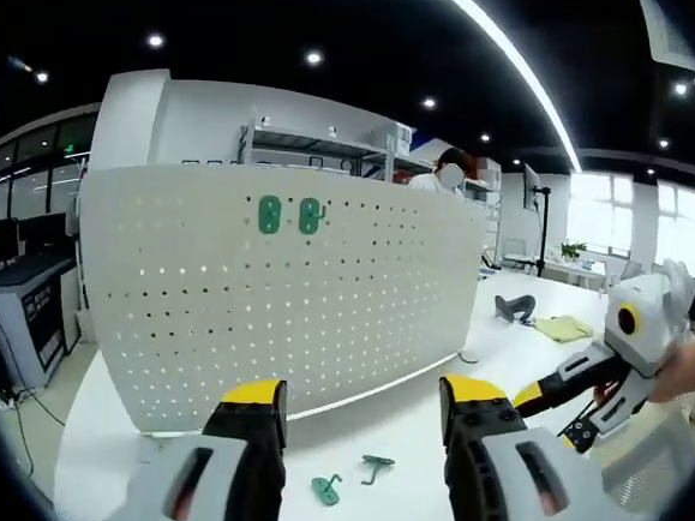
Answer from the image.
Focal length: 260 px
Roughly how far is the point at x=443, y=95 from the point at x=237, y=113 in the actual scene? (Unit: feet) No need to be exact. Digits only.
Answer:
9
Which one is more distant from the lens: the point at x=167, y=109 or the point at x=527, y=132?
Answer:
point at x=527, y=132
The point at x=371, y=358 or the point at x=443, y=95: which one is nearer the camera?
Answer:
point at x=371, y=358
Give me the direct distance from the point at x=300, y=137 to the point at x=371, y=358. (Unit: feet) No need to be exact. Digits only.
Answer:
7
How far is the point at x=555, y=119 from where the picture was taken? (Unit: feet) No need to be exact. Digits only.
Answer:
6
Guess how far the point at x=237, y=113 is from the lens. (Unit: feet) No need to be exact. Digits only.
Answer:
7
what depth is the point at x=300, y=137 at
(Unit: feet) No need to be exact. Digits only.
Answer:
7
